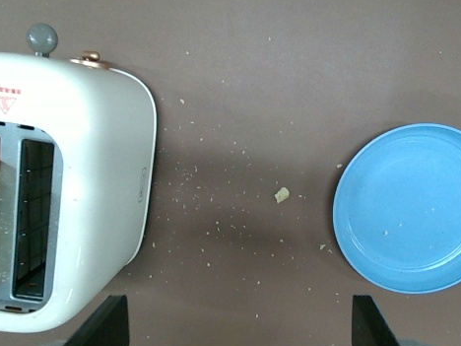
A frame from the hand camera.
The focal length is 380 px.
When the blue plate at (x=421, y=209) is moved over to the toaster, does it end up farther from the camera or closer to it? Closer
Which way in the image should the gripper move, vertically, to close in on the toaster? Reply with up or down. Up
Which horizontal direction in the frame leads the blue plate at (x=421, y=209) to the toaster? Left
